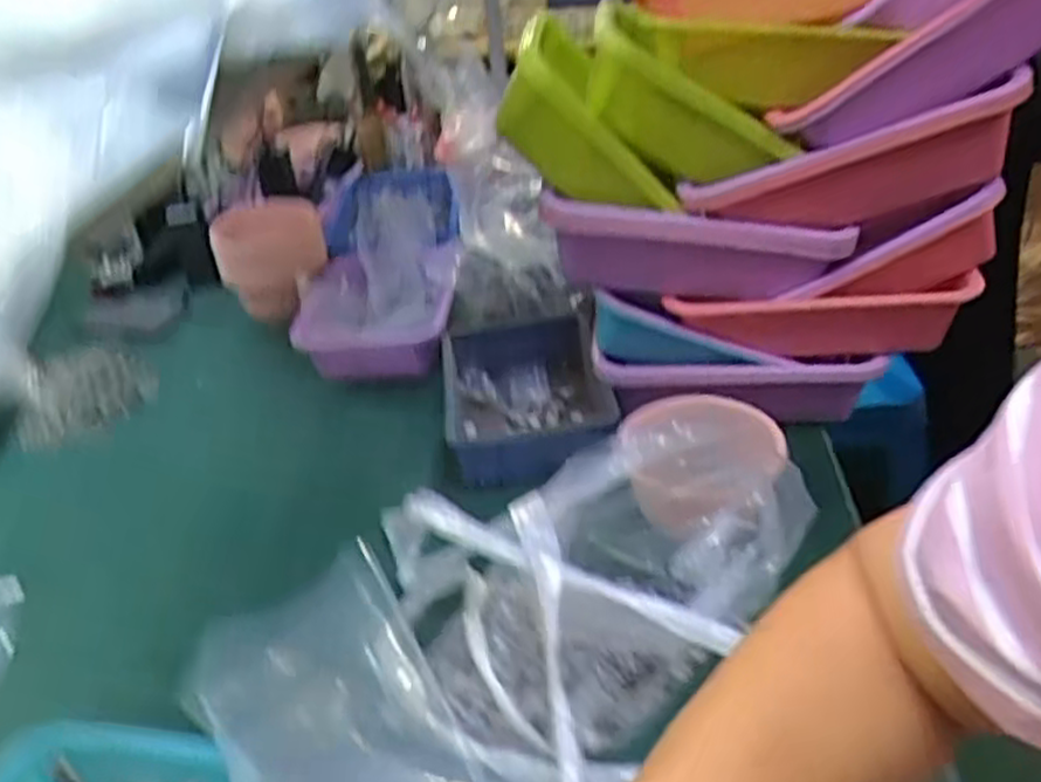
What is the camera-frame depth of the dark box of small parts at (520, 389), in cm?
92.9
